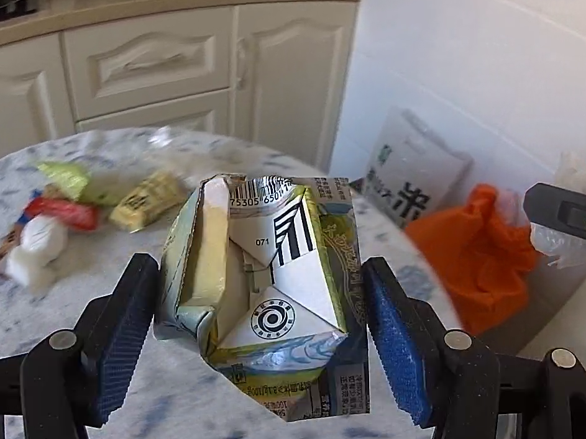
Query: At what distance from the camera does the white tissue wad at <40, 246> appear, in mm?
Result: Roughly 281 millimetres.
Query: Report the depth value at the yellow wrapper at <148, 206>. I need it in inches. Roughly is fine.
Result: Roughly 13 inches.
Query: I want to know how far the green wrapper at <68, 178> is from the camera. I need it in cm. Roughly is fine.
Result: Roughly 32 centimetres.
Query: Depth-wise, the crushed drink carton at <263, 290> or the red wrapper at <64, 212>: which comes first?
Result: The crushed drink carton.
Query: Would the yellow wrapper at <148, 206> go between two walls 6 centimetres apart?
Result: Yes.
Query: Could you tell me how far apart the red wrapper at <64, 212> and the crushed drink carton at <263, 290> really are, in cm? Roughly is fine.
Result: Roughly 29 centimetres.
